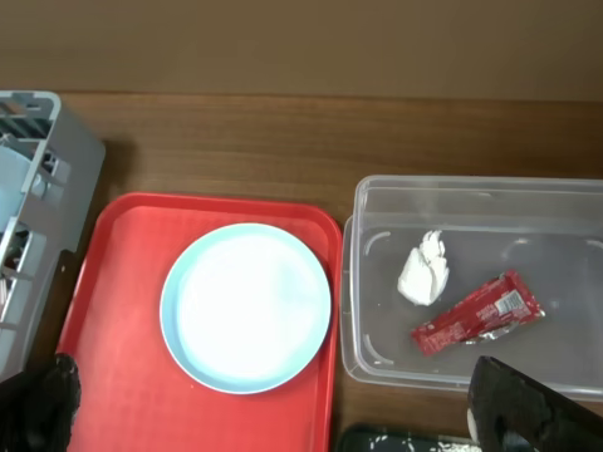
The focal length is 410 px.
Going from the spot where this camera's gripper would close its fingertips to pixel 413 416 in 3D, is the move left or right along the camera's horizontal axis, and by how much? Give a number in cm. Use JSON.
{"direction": "right", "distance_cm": 11.6}

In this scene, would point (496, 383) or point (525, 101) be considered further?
point (525, 101)

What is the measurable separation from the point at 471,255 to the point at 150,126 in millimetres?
449

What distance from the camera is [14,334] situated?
396 mm

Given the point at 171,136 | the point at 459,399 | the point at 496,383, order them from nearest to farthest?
1. the point at 496,383
2. the point at 459,399
3. the point at 171,136

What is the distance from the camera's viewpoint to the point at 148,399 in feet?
1.370

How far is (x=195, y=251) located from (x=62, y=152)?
0.195 metres

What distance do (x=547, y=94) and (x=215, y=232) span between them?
458mm

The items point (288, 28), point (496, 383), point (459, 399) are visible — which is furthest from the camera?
point (288, 28)

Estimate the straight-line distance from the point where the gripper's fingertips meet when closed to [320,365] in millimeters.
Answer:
349

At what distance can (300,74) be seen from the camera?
21.09 inches

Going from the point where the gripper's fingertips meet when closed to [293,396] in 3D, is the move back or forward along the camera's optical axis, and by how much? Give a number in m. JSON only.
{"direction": "forward", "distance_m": 0.321}

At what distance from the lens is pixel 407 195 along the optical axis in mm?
407

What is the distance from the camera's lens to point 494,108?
552 millimetres

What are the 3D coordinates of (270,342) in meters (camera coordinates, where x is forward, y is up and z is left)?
(0.436, -0.124, 0.034)

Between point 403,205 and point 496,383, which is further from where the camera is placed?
point 403,205

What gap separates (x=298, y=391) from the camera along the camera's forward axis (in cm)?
41.8

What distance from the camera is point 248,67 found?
527 millimetres

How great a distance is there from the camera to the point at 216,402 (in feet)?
1.362

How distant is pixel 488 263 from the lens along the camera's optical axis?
1.524ft

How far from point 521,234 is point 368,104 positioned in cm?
25.0

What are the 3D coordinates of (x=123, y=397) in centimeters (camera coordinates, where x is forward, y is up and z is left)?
(41.9, -18.2, 18.9)

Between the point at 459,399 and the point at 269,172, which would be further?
the point at 269,172

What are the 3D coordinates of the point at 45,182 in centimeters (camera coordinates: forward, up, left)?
(44.3, 4.9, 29.1)

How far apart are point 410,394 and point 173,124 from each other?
1.468 ft

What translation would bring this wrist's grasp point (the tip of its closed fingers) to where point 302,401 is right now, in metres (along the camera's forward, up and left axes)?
(0.319, -0.143, -0.007)

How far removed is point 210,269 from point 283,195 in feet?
0.420
